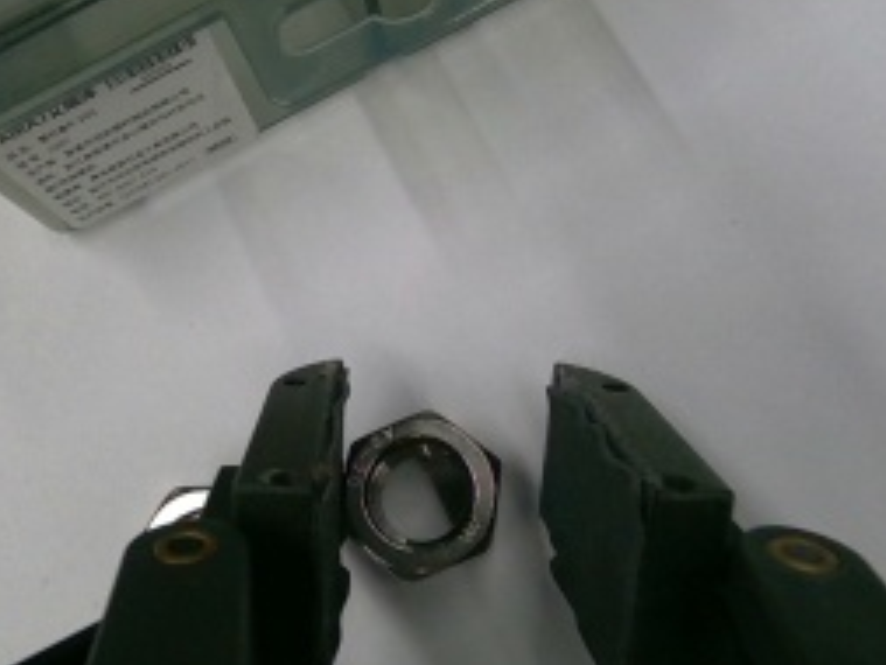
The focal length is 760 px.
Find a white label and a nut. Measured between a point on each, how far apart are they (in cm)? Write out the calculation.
White label: pixel (155, 117), depth ~ 11.4 cm
Nut: pixel (418, 439), depth ~ 10.0 cm
Gap in the image plane ~ 6.1 cm
Depth gap = 11.4 - 10.0 = 1.4 cm
Straight-line distance = sqrt(gap in the image plane**2 + depth gap**2) = sqrt(6.1**2 + 1.4**2) = 6.3 cm
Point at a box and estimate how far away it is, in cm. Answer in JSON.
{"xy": [78, 68], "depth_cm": 9.6}
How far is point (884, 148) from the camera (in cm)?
11.8
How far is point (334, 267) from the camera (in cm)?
12.6
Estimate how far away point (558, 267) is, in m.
0.121
